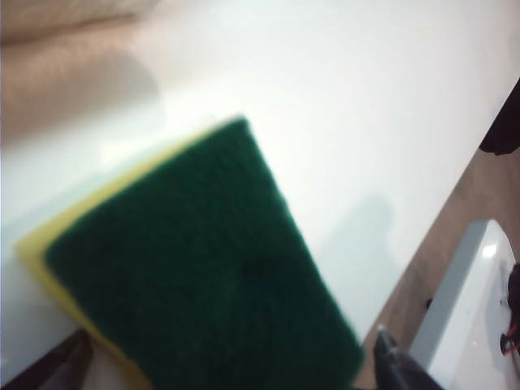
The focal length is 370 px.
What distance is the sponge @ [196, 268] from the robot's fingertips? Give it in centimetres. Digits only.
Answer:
3.5
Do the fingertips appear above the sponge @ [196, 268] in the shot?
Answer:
no
